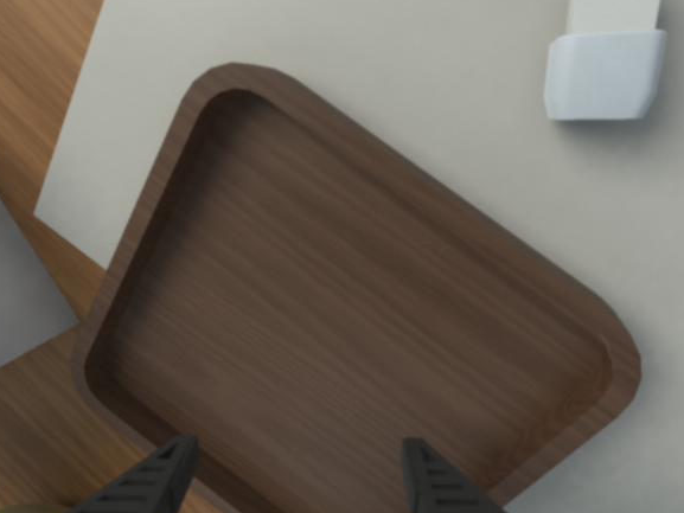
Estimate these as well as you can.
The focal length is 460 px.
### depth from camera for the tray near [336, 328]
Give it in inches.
6.8

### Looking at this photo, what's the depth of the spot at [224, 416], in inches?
8.0

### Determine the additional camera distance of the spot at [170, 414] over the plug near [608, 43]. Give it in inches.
4.0

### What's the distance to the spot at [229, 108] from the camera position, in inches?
6.3

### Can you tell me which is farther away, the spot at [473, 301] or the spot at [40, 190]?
spot at [40, 190]

